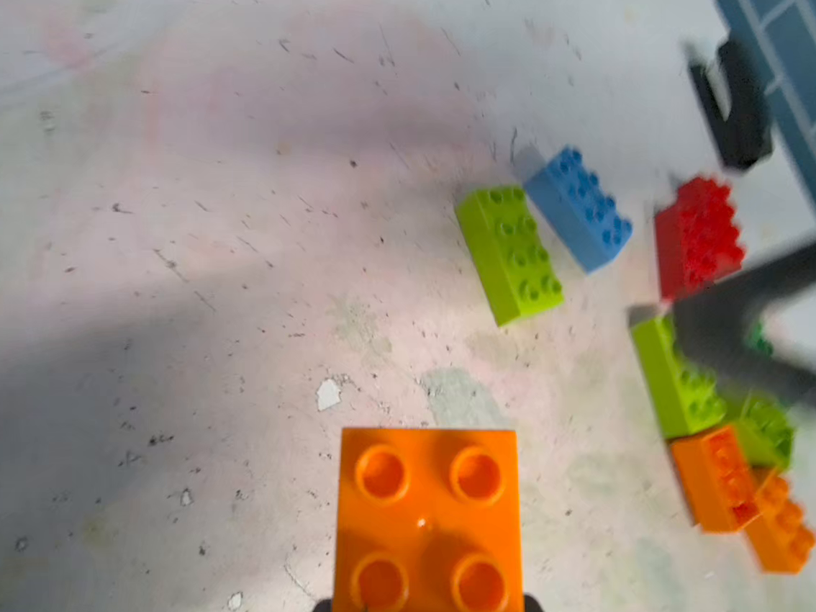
How much higher or lower than the tool line is the orange lego brick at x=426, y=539, as seen by the wrist camera in metres? Use signs: + is up.

0.021

